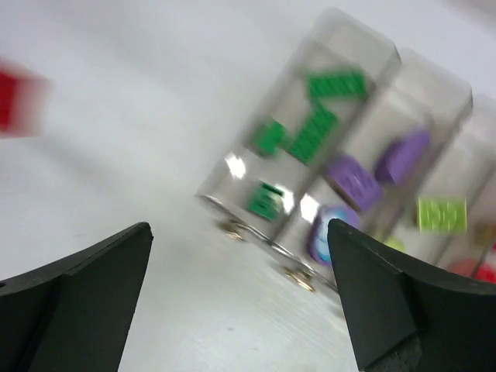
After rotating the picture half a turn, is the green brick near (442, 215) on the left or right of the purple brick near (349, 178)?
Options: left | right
left
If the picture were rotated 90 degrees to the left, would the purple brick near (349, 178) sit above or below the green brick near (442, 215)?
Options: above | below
below
